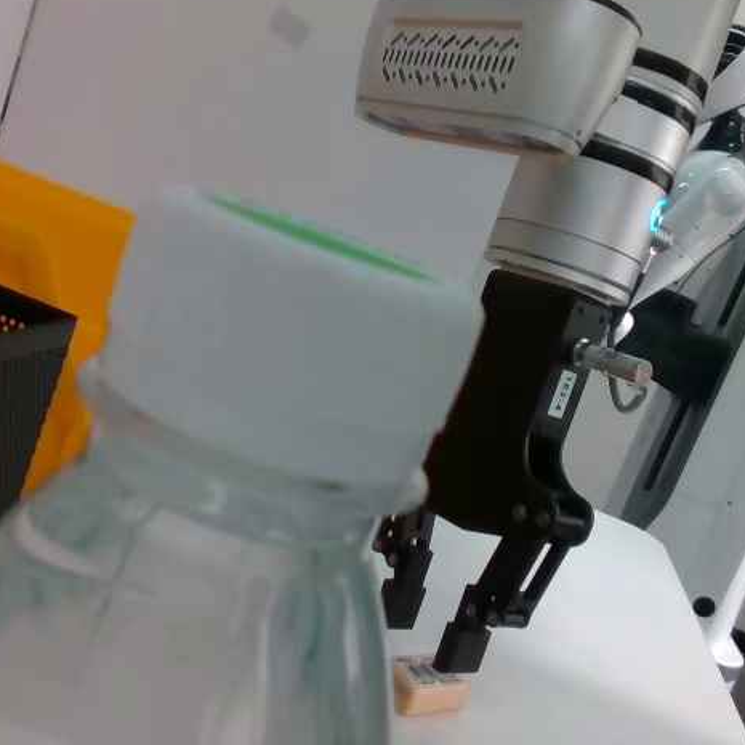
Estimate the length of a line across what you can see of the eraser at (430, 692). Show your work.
Physical span ≈ 2.3 cm
Endpoints: (430, 656), (430, 713)
Apparent span = 713 - 656 = 57 px
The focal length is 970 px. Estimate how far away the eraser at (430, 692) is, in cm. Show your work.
Depth = focal length * physical span / apparent span = 970 * 2.3 / 57 = 39.1 cm
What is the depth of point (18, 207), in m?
0.491
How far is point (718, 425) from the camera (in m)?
1.965
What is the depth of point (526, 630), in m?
0.478
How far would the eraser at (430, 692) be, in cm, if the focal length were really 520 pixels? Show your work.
Depth = focal length * physical span / apparent span = 520 * 2.3 / 57 = 21.0 cm
